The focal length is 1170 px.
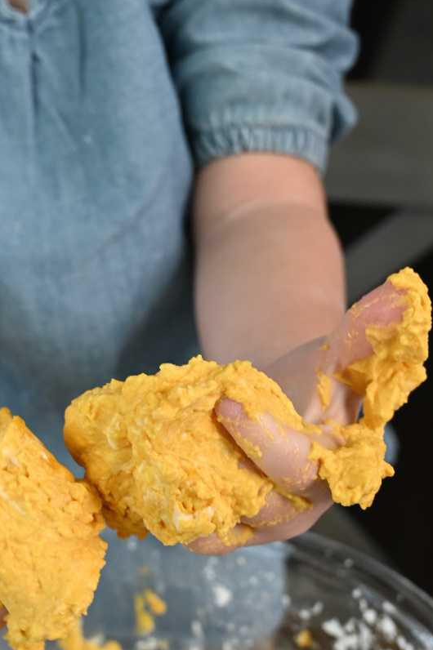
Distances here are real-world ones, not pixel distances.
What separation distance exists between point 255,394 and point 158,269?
0.96ft

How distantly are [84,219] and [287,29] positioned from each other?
0.49 feet

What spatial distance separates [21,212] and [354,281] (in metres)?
0.31

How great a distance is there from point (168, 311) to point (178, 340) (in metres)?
0.03

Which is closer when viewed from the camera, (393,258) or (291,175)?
(291,175)

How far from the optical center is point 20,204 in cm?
63

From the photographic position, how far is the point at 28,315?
664mm

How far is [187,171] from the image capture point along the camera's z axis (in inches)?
25.6

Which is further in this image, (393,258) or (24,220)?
(393,258)

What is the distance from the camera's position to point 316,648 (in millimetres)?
585

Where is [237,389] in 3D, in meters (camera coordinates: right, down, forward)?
(0.01, 0.02, 0.38)

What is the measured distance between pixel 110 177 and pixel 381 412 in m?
0.29

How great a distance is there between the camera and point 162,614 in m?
0.60

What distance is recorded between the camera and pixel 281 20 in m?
0.64

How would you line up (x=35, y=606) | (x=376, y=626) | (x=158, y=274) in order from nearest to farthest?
1. (x=35, y=606)
2. (x=376, y=626)
3. (x=158, y=274)

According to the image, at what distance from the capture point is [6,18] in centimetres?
62

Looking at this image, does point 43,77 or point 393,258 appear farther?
point 393,258

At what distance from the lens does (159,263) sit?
0.66 meters

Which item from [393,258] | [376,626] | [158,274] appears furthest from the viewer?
[393,258]

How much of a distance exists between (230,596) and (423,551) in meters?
0.85

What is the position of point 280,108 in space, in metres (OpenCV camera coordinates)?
(0.03, -0.11, 0.61)

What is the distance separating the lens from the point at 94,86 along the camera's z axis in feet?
2.04

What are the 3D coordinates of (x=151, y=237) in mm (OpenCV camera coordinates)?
(-36, -49, 649)
